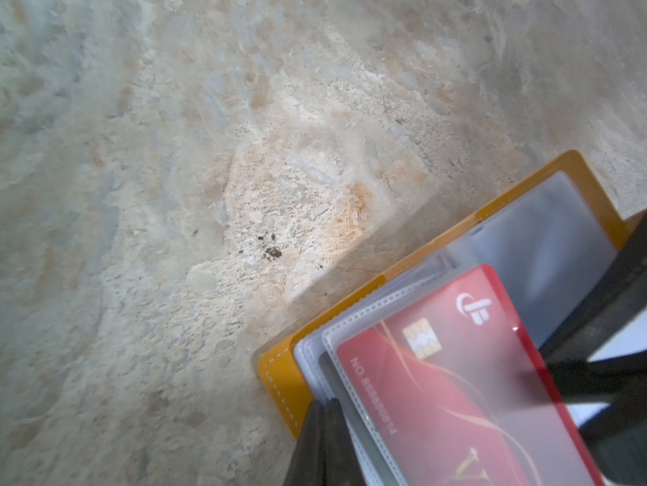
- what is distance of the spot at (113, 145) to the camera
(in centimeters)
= 10.2
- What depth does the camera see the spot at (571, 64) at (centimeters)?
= 18.7
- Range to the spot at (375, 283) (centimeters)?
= 10.9
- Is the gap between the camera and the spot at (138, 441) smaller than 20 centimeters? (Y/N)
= Y.
